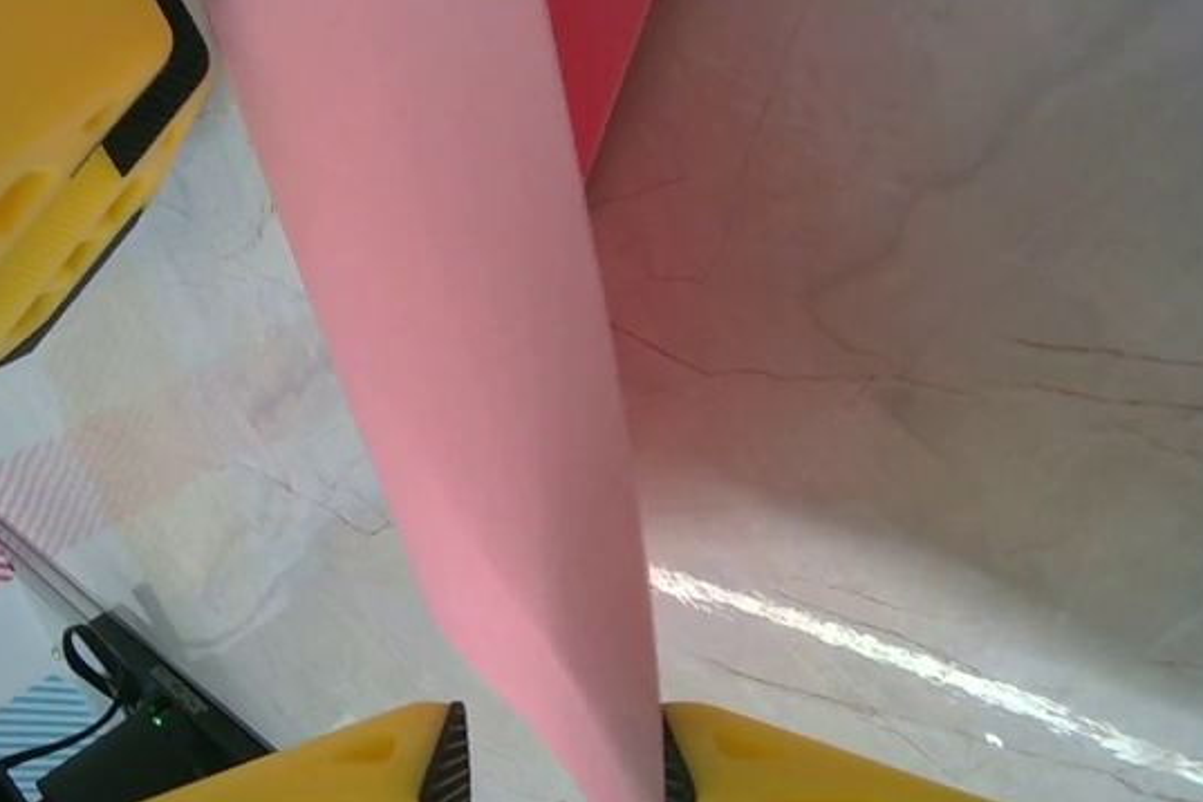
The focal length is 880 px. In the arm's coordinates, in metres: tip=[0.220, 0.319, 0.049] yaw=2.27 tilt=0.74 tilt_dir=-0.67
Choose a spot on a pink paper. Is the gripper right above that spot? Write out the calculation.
Pink paper: at (375, 1)
Spot straight below the gripper: (749, 551)
Offset right in the picture ~ -0.055 m
Offset up in the picture ~ 0.063 m
Picture right, in the arm's axes = (cos(yaw), sin(yaw)) = (cos(2.27), sin(2.27)) = (-0.644, 0.765)
Picture up, in the arm's axes = (-sin(yaw), cos(yaw)) = (-0.765, -0.644)
Move = offset right * picture right + offset up * picture up = -0.055 * (-0.644, 0.765) + 0.063 * (-0.765, -0.644) = (-0.013, -0.083) m
Goal = tip + move = (0.220, 0.319) + (-0.013, -0.083) = (0.207, 0.236) m
Length of the move = sqrt((-0.013)**2 + (-0.083)**2) = 0.084 m
Lined up (within 0.02 m)? 0.084 >= 0.02, so no
